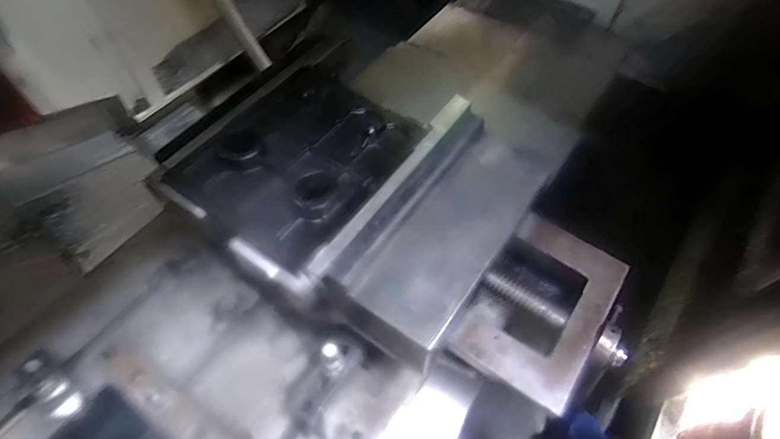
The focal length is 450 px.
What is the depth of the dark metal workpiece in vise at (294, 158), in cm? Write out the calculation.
Edges: (358, 93), (219, 234)
Real size ≈ 23.6 cm
Apparent size = √((358 − 219)² + (234 − 93)²) = 198 px
Depth = focal length × real size / apparent size = 450 × 23.6 / 198 = 53.6 cm
